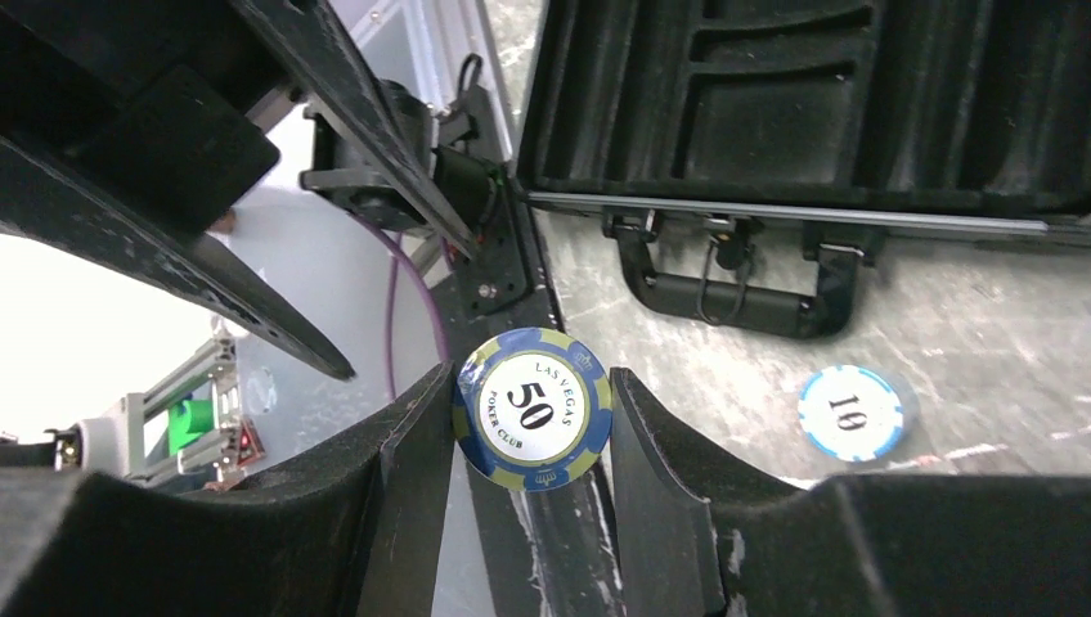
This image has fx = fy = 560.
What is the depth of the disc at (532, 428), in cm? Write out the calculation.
Actual span ≈ 3.9 cm
Endpoints: (532, 328), (532, 490)
Span in the image = 490 - 328 = 162 px
Distance from the camera = focal length · actual span / span in the image = 560 · 3.9 / 162 = 13.5 cm
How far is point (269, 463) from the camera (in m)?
0.648
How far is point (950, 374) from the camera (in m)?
0.271
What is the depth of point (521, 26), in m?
0.475
